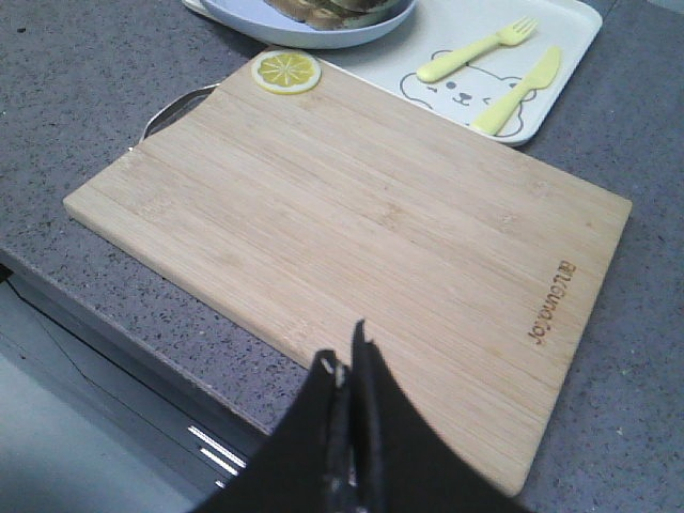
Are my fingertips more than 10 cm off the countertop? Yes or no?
Yes

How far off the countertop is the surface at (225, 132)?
1.6 cm

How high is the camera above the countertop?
29.9 cm

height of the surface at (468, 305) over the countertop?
1.7 cm

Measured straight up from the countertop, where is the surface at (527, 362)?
1.7 cm

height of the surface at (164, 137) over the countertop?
1.6 cm

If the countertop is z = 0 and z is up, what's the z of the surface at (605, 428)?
0.0 cm

